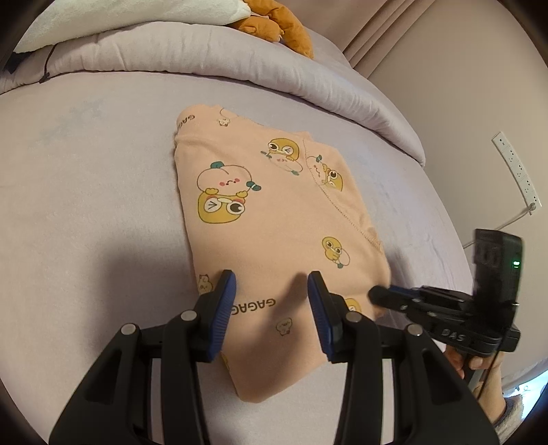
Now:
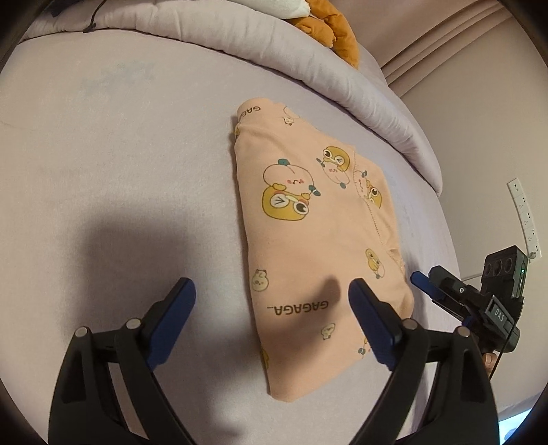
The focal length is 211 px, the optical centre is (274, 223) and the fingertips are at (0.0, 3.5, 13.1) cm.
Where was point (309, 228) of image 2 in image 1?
[246, 227]
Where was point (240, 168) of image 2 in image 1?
[180, 180]
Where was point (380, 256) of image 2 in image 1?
[345, 243]
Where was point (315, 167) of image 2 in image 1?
[259, 161]
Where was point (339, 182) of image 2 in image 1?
[291, 170]
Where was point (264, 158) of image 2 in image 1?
[198, 165]
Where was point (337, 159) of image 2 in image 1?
[285, 149]
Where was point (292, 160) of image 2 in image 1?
[228, 160]
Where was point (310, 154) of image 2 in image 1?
[253, 150]
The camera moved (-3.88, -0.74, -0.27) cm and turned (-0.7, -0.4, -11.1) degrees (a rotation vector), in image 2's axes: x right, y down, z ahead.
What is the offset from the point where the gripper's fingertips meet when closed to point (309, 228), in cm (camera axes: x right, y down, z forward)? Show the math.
Same point in image 1: (246, 227)
Lens distortion: small
With the camera's turn undone = (246, 227) rotated by (0.7, 0.4, 11.1) degrees = (247, 219)
Parallax in x = 247 − 309 = -62 px
Pixels from centre = 247 − 274 = -27 px
Depth = (focal length × move right − pixels from centre × move ahead) / parallax = (211 × (-3.88) − (-27) × (-0.27)) / (-62) = (-818.68 − 7.29) / (-62) = -825.97 / (-62) = 13.3 cm
Right of the camera = (x − centre x) × depth / focal length = (309 − 274) × 13.3 / 211 = 2.2 cm
Down from the camera = (y − centre y) × depth / focal length = (228 − 223) × 13.3 / 211 = 0.3 cm
From the fingertips = (right, down, depth) − fingertips = (2.2, 0.3, 13.3) − (0.0, 3.5, 13.1) = (2.2, -3.2, 0.2) cm
Is that point where the fingertips would close? no
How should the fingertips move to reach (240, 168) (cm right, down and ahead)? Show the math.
Same point in image 1: (180, 180)
Lens distortion: too large to triangulate
Estimated depth ≈ 15.3 cm
Right of the camera = (x − centre x) × depth / focal length = (240 − 274) × 15.3 / 211 = -2.5 cm
Down from the camera = (y − centre y) × depth / focal length = (168 − 223) × 15.3 / 211 = -4.0 cm
From the fingertips = (right, down, depth) − fingertips = (-2.5, -4.0, 15.3) − (0.0, 3.5, 13.1) = (-2.5, -7.5, 2.2) cm
Is that point where the fingertips would close? no
